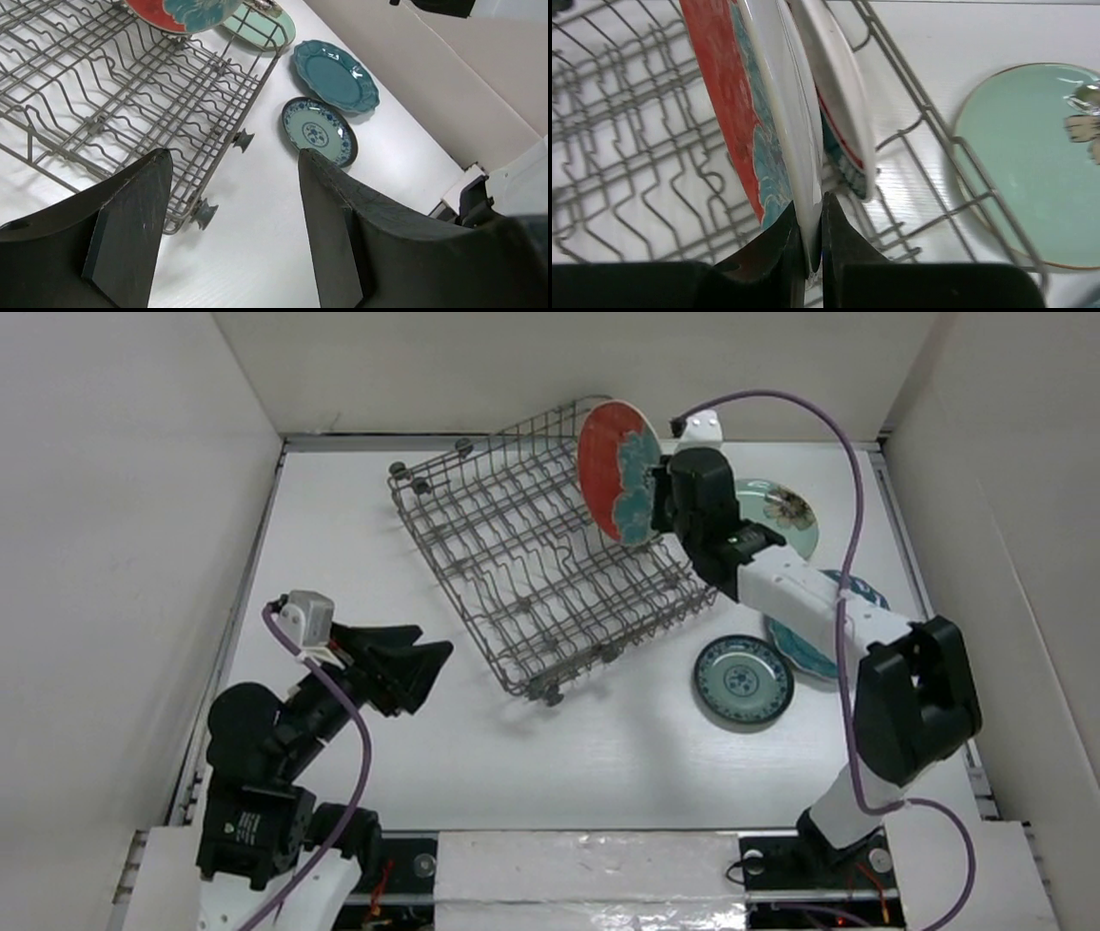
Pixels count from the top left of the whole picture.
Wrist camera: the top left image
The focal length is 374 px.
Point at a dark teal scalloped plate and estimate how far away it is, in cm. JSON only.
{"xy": [336, 74], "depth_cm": 79.6}
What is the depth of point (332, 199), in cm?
9.2
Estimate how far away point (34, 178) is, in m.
0.406
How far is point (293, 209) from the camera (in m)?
0.533
